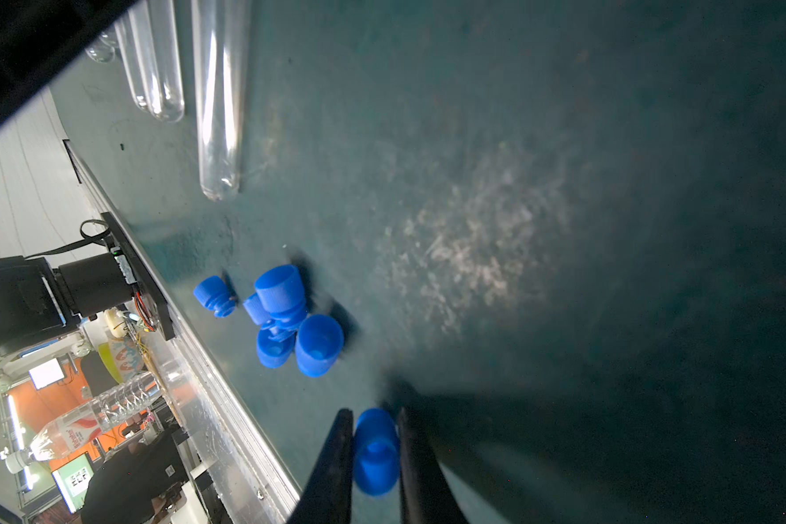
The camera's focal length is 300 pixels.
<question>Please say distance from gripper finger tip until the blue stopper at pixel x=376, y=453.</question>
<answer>0.012 m</answer>
